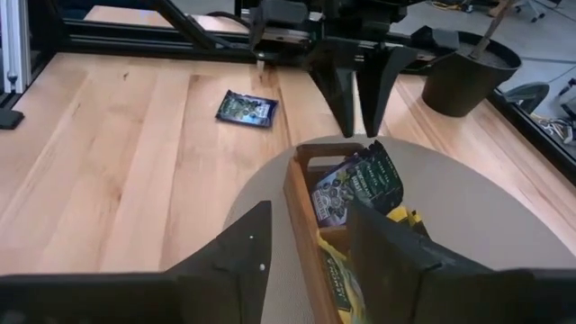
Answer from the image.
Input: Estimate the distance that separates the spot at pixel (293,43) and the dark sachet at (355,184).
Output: Approximately 13.2 centimetres
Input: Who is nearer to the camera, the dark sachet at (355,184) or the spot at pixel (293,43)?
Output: The spot at pixel (293,43)
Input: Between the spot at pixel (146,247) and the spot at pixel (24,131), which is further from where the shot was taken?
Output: The spot at pixel (24,131)
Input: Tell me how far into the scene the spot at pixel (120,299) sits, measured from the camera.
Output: Approximately 3.5 centimetres
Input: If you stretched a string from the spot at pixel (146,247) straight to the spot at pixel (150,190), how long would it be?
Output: Approximately 6.3 centimetres
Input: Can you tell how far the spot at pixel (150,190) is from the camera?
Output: Approximately 29.9 centimetres
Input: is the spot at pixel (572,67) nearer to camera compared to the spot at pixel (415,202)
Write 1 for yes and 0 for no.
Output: 0
